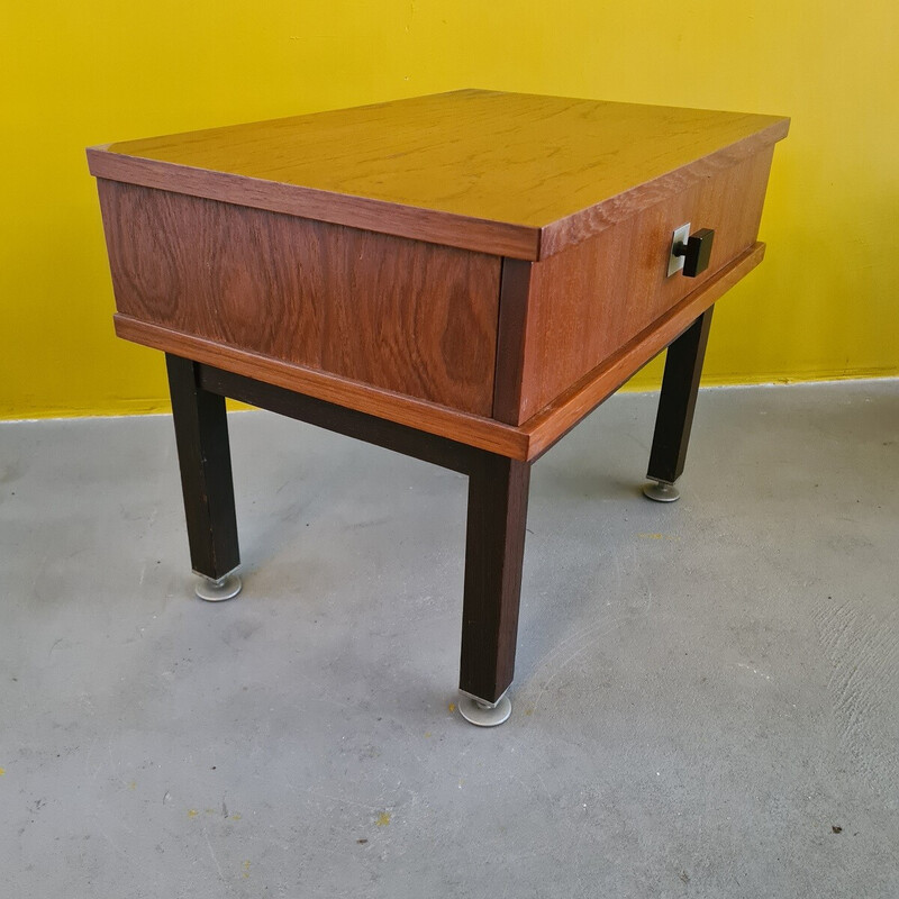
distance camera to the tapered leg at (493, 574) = 114 cm
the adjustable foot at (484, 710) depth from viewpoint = 123 cm
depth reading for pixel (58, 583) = 139 cm
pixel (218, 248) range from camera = 110 cm
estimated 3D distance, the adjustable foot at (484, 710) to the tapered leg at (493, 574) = 15 cm
